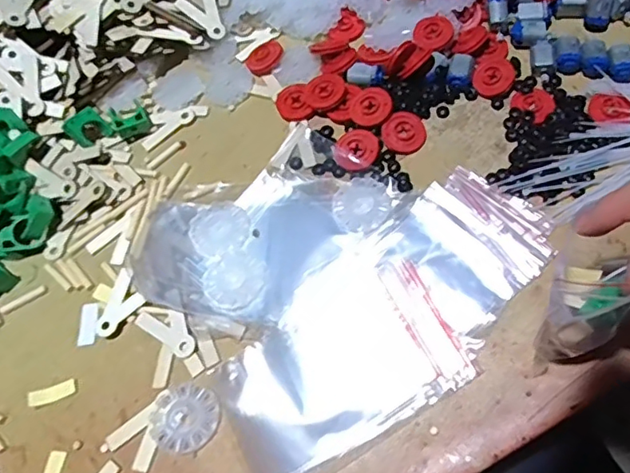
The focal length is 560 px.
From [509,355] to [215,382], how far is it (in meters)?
0.181

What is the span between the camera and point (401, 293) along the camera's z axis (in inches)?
13.93

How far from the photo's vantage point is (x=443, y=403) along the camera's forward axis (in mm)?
331

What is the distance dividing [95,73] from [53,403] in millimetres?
240

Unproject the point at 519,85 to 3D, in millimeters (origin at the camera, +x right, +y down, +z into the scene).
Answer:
(156, -116, 400)

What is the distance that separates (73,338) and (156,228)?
8.6 centimetres

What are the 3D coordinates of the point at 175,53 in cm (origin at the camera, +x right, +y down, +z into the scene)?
(-11.1, -15.1, 47.9)

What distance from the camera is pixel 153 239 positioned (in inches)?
16.65

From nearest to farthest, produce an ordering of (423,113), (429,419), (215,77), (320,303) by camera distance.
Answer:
1. (429,419)
2. (320,303)
3. (423,113)
4. (215,77)

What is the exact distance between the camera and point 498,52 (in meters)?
0.417

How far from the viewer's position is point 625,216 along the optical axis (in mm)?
228

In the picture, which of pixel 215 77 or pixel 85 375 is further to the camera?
pixel 215 77

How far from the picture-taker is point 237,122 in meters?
0.452

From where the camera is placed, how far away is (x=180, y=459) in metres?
0.362

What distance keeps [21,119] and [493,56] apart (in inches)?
14.17

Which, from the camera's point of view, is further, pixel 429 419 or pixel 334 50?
pixel 334 50

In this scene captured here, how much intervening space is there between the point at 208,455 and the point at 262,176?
185 millimetres

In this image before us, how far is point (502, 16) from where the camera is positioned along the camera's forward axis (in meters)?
0.412

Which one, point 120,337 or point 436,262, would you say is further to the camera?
point 120,337

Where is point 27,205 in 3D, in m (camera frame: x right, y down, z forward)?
(-0.197, -0.024, 0.442)

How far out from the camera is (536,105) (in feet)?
1.269

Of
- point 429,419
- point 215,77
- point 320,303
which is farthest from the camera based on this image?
point 215,77

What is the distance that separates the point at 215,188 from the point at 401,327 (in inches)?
6.91
